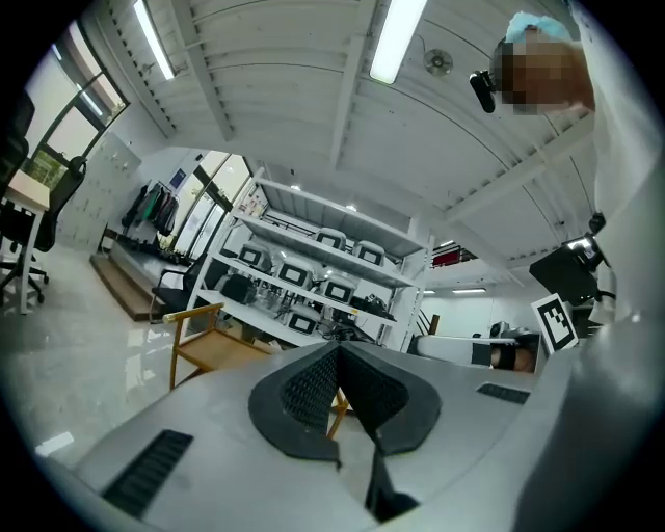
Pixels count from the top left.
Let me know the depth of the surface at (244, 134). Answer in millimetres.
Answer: The surface at (244, 134) is at a depth of 1898 mm.
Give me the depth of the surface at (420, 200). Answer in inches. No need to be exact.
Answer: Along the camera's viewing axis, the surface at (420, 200) is 86 in out.
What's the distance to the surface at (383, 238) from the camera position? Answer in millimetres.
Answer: The estimated depth of the surface at (383, 238) from the camera is 1723 mm.
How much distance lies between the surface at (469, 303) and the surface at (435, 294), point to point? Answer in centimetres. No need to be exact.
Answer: distance from the surface at (469, 303) to the surface at (435, 294) is roughly 157 cm
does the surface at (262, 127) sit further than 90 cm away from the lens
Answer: Yes
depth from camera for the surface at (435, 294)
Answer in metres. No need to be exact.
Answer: Relative to the camera, the surface at (435, 294) sits at a depth of 5.65 m.
